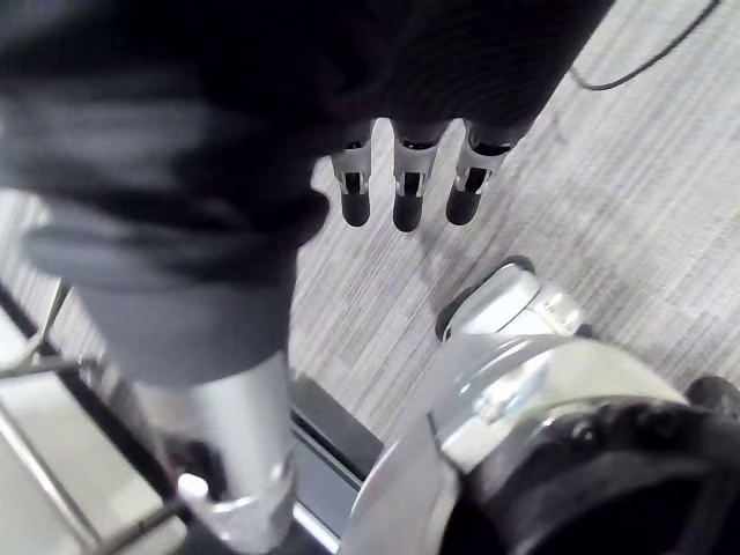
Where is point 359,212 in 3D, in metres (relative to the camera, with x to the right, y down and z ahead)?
(-0.001, -0.040, 0.178)

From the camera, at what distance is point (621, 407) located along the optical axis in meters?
0.10

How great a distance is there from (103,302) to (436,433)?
0.11 m

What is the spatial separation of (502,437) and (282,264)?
0.303 ft

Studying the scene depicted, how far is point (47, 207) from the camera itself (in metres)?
0.05

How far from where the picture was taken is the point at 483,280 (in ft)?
1.91

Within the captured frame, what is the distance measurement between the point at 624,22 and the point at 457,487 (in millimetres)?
728

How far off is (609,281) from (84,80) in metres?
0.66

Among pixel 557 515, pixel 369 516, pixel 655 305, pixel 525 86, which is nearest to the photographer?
pixel 525 86

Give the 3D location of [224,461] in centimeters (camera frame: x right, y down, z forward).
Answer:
(-3.2, 4.0, 8.2)

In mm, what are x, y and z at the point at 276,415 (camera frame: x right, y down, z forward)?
(-20, 30, 84)

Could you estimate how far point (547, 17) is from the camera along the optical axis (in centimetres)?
5.5

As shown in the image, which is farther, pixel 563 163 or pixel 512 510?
pixel 563 163

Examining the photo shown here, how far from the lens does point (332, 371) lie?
67.7cm

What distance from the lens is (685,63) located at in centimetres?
50.4

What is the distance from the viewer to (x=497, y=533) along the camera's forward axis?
0.318ft

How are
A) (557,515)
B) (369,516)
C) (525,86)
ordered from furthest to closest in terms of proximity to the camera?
(369,516) → (557,515) → (525,86)

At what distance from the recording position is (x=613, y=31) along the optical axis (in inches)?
20.74

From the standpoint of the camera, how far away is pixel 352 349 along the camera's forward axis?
26.09 inches

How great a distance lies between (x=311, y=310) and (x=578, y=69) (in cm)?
59.4

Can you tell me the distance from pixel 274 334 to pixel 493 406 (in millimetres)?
88

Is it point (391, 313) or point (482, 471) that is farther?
point (391, 313)

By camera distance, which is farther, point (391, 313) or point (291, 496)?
point (391, 313)
